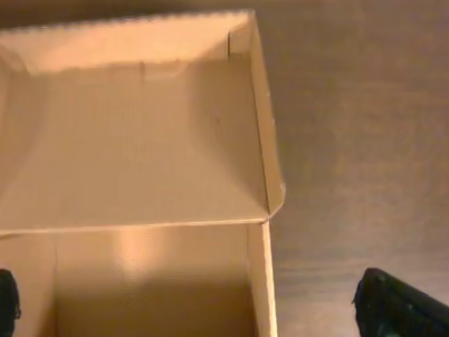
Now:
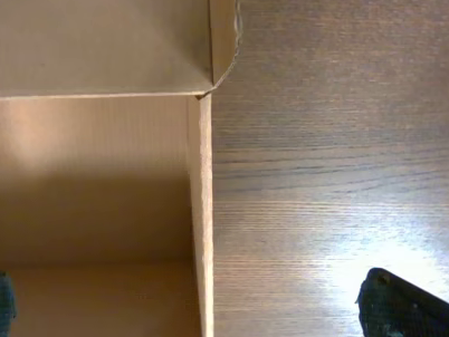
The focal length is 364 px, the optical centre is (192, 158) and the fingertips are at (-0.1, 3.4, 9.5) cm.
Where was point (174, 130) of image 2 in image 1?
[238, 247]
